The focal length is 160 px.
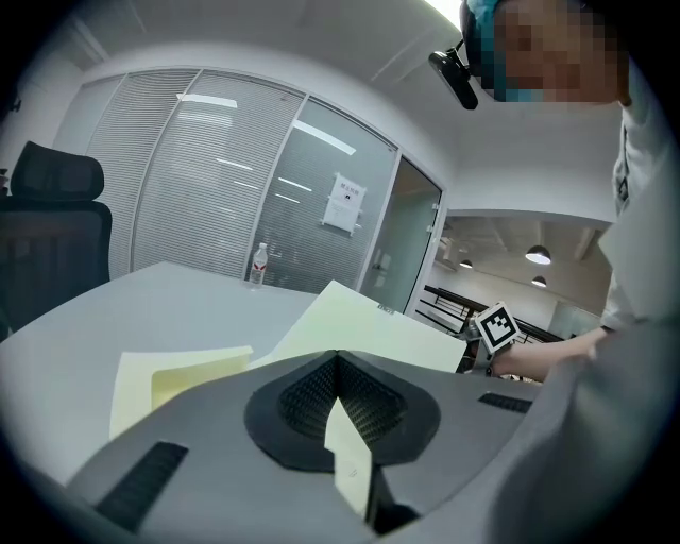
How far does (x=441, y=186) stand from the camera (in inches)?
71.16

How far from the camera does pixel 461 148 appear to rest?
1.82 m

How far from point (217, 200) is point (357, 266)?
4.417 ft

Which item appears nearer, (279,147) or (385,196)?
(279,147)

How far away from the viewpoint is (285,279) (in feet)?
4.41

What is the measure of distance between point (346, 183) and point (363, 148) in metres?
0.43

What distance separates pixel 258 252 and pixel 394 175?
156.6 cm

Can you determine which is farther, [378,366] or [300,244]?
[300,244]

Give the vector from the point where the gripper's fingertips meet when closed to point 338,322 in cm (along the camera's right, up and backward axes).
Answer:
(-0.8, -5.3, -22.2)

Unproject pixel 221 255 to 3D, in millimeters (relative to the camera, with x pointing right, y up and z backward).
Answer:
(-911, 136, -1085)

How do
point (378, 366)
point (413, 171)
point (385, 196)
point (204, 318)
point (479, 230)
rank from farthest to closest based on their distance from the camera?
point (479, 230) > point (413, 171) > point (385, 196) > point (204, 318) > point (378, 366)

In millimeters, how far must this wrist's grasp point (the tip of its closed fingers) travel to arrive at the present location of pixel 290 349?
280

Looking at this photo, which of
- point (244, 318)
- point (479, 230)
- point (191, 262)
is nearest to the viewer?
point (244, 318)

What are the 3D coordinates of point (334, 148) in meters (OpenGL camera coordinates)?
(-0.038, 1.108, -1.210)

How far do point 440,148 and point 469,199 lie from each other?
0.82 metres

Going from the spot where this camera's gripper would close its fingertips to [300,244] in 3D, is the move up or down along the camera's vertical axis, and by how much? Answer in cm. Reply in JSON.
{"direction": "up", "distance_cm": 29.0}

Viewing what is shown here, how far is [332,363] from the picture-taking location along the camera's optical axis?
9.9 centimetres

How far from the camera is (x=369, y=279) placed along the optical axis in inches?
90.26

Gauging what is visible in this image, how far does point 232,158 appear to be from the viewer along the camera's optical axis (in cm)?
93.7

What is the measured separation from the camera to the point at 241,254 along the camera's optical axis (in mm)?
1147

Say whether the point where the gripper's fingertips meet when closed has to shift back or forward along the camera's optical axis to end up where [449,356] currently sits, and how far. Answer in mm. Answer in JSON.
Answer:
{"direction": "forward", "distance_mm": 94}

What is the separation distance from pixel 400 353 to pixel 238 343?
0.38 m

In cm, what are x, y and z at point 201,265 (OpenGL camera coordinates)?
(-107.9, 6.2, -103.6)

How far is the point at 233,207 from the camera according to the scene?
1.04 m

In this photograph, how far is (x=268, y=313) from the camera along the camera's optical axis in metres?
0.55

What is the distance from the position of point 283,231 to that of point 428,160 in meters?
1.99
